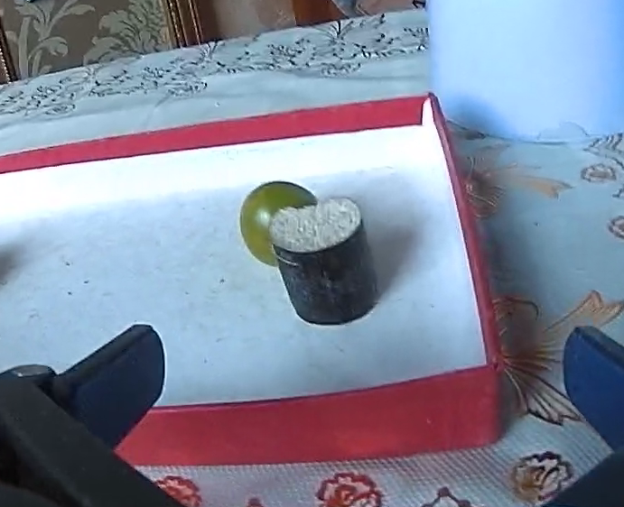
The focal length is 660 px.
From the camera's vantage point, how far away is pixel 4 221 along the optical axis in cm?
35.9

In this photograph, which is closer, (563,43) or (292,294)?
(292,294)

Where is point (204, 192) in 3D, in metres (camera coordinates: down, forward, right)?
(-0.031, 0.340, -0.055)

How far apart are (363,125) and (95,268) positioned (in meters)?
0.15

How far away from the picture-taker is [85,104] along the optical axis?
0.53 meters

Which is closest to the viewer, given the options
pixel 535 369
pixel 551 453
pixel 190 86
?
pixel 551 453

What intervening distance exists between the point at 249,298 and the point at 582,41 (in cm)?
20.8

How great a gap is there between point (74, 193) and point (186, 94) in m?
0.17

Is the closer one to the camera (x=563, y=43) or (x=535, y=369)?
(x=535, y=369)

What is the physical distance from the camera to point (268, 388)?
21.8 cm

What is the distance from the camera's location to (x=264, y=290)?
0.26 meters

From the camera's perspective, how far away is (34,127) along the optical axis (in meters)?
0.49

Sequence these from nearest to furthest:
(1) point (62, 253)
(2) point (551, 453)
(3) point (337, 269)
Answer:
(2) point (551, 453)
(3) point (337, 269)
(1) point (62, 253)

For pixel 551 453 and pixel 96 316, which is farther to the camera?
pixel 96 316

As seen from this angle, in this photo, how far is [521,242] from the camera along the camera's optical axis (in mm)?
260

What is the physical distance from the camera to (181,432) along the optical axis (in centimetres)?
18.1

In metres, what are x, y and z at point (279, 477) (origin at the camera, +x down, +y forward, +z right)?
(0.065, 0.187, -0.010)

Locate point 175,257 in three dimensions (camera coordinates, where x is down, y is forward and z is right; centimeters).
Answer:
(0.2, 29.6, -6.1)

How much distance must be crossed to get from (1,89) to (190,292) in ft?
1.63

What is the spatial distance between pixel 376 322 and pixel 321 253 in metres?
0.03

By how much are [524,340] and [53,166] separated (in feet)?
0.87

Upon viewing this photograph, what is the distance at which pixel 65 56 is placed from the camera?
0.98 metres

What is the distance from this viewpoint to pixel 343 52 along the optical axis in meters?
0.52
